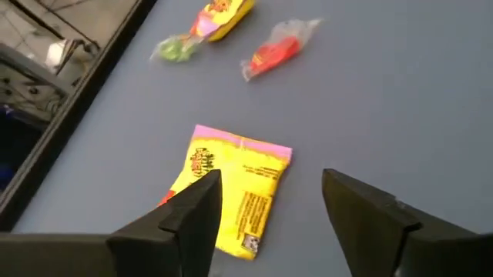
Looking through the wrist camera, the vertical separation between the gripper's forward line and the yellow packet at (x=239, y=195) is 35 millimetres down.
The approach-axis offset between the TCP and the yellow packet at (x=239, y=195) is 46 millimetres.
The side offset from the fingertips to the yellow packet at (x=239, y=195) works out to 16 millimetres left.
